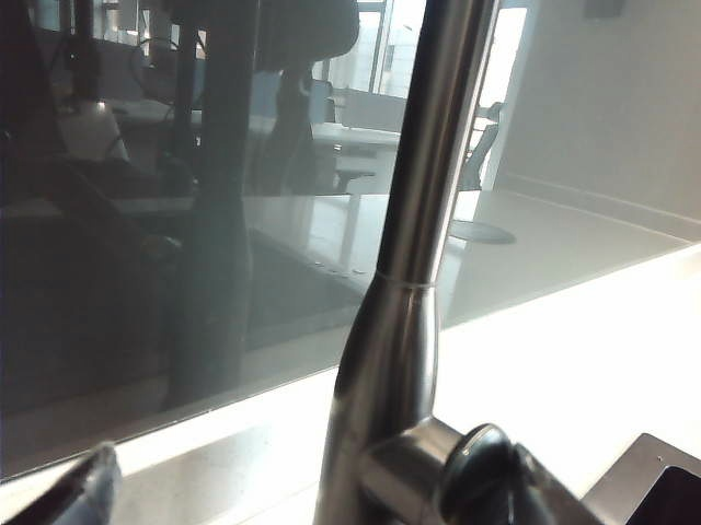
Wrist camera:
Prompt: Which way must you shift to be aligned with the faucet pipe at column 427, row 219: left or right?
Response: Right

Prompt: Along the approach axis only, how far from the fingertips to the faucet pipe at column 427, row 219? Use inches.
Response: 3.6 inches

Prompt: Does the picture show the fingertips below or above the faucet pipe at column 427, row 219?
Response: Below

